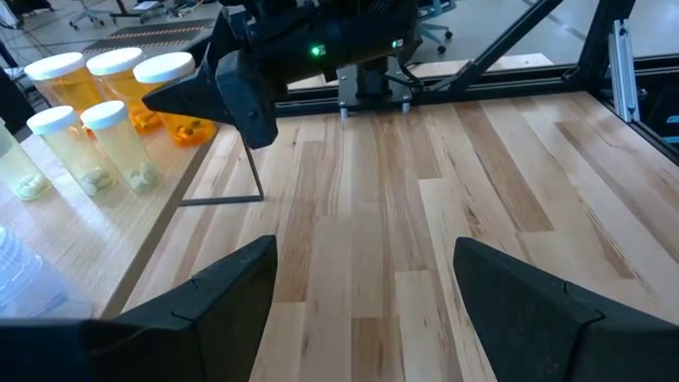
Side of the white cap at column 168, row 67 with respect to the end effector: left or right?
left
How far is the white cap at column 168, row 67 beyond where the jaws currently end, along the gripper axis, in inches? Just the number.
6.8
Wrist camera view: which way, up or down, to aim the gripper at the white cap at column 168, row 67?
up
